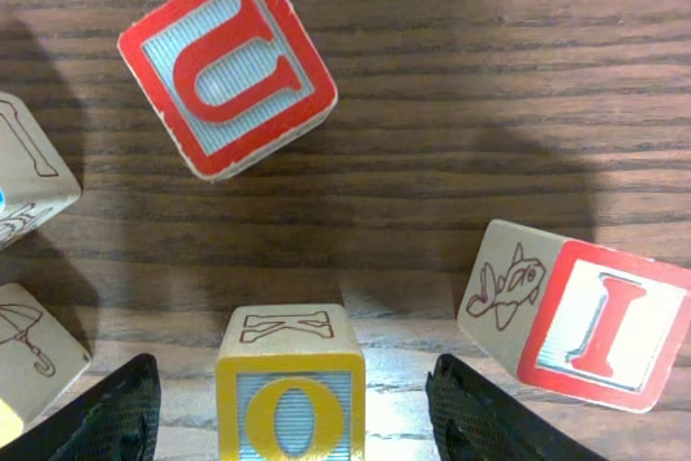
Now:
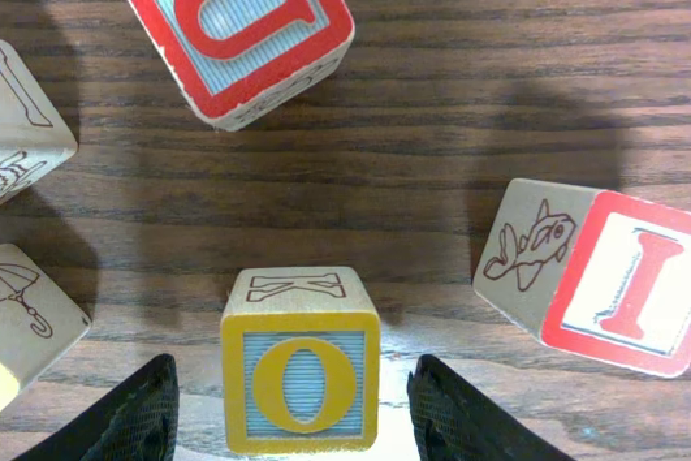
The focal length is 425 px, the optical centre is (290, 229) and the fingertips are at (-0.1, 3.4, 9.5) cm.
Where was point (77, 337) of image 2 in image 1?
[78, 373]
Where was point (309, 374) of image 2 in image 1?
[299, 412]
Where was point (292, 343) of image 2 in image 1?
[283, 383]
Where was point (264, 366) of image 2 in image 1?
[256, 405]
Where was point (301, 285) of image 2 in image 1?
[291, 325]
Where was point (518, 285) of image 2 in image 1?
[497, 324]
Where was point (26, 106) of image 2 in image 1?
[35, 158]
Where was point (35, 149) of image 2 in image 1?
[42, 199]
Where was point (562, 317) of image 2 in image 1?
[536, 356]
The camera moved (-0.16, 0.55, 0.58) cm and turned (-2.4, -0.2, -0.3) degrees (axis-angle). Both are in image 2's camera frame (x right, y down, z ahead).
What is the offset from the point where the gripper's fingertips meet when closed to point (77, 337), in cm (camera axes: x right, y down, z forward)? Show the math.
Same point in image 1: (78, 373)
Lens distortion: small
Corrected for the turn = (78, 373) rotated by (2.4, 0.2, 0.3) degrees = (82, 352)
Shift in y = 352 - 337 = 15 px
Pixels from centre = 352 - 229 = 123 px
Depth = (focal length * move down - pixels from centre * move ahead) / shift = (425 * 0.55 - 123 * 0.58) / 15 = (233.75 - 71.34) / 15 = 162.41 / 15 = 10.8 cm
Right of the camera = (x - centre x) * depth / focal length = (77 - 290) * 10.8 / 425 = -5.4 cm
Down from the camera = (y - centre y) * depth / focal length = (337 - 229) * 10.8 / 425 = 2.7 cm
From the fingertips = (right, down, depth) - fingertips = (-5.4, 2.7, 10.8) - (-0.1, 3.4, 9.5) = (-5.3, -0.7, 1.3) cm
Is that point where the fingertips would close? no
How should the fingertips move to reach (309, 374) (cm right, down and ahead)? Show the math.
Same point in image 1: (299, 412)
Lens distortion: small
Corrected for the turn = (299, 412) rotated by (2.4, 0.2, 0.3) degrees = (299, 391)
Shift in y = 391 - 374 = 17 px
Pixels from centre = 391 - 229 = 162 px
Depth = (focal length * move down - pixels from centre * move ahead) / shift = (425 * 0.55 - 162 * 0.58) / 17 = (233.75 - 93.96) / 17 = 139.79 / 17 = 8.2 cm
Right of the camera = (x - centre x) * depth / focal length = (309 - 290) * 8.2 / 425 = 0.4 cm
Down from the camera = (y - centre y) * depth / focal length = (374 - 229) * 8.2 / 425 = 2.8 cm
From the fingertips = (right, down, depth) - fingertips = (0.4, 2.8, 8.2) - (-0.1, 3.4, 9.5) = (0.5, -0.6, -1.3) cm
Is that point where the fingertips would close? maybe
